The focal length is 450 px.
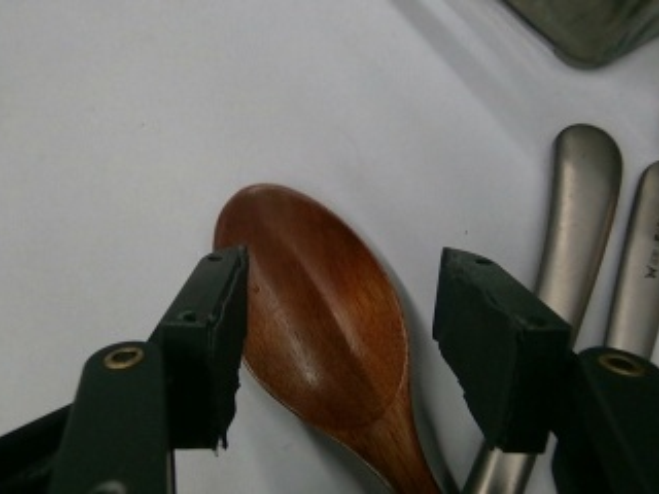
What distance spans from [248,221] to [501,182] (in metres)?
0.07

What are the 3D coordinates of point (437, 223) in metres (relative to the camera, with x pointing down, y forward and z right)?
(-0.007, 0.131, 0.031)

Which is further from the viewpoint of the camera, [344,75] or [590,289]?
[344,75]

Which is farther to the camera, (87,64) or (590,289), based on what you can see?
(87,64)

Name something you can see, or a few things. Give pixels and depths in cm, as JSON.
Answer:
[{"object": "spoon", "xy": [320, 320], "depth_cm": 10.2}]

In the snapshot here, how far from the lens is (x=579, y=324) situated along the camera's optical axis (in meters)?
0.12

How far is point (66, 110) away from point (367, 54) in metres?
0.11

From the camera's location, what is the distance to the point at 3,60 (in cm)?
17.0

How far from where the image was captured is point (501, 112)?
0.14 metres

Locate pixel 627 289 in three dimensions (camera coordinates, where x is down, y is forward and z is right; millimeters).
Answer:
(11, 117, 75)

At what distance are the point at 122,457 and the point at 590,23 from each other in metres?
0.16

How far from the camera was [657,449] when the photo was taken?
5.0 centimetres

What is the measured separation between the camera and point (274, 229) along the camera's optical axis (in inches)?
4.49

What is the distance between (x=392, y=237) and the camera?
13.0 cm

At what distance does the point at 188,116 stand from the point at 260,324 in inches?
3.40

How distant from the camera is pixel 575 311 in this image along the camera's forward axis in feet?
0.38

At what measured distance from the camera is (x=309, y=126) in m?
0.15

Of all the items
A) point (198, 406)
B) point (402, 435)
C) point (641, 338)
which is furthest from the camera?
point (641, 338)
